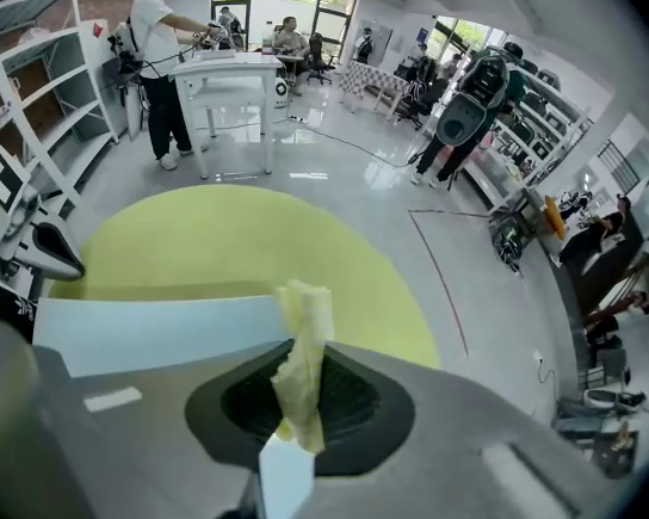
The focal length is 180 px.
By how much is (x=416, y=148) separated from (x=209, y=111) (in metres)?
2.674

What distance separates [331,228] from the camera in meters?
0.261

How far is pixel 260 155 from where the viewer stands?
53.90 inches

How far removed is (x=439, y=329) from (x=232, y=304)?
4.314 ft

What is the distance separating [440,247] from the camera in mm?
1395

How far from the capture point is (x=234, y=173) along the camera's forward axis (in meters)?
1.208

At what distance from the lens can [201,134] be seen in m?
1.362

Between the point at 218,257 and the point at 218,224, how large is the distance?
1.96 inches

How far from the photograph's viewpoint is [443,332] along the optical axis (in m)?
1.058

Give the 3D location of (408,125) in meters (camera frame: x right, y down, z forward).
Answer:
(1.628, -2.460, 2.767)

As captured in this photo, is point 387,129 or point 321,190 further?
point 387,129

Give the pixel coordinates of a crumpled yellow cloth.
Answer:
(302,358)

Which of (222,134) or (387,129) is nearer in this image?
(222,134)

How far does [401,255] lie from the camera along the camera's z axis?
1235 millimetres

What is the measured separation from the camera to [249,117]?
1.667 m

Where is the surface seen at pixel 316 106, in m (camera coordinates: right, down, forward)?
(-0.066, -2.272, 2.188)

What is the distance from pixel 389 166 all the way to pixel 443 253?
1.066m

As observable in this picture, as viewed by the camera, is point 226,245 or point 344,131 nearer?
point 226,245
